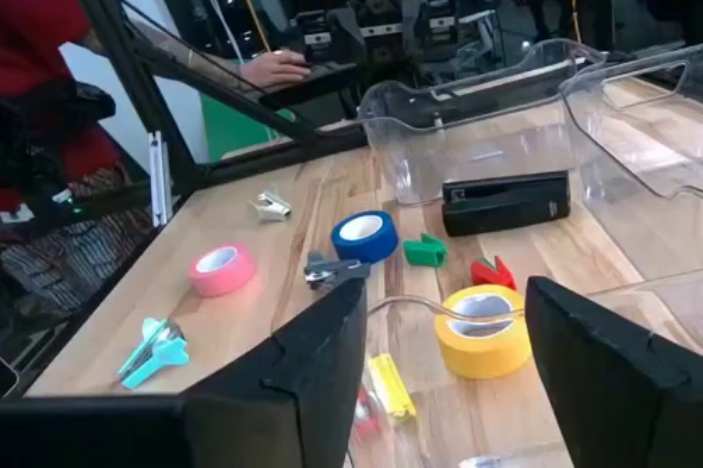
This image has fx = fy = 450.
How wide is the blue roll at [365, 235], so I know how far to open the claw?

From the image, the width of the blue roll at [365, 235] is estimated at 5.9 centimeters.

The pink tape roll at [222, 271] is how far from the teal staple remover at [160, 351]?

The pink tape roll at [222, 271] lies at a distance from the teal staple remover at [160, 351] of about 9.6 centimeters.

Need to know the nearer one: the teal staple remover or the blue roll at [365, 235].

Between the teal staple remover and the blue roll at [365, 235], the one more in the foreground is the teal staple remover.

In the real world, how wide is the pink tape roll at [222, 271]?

The pink tape roll at [222, 271] is roughly 5.6 centimeters across.

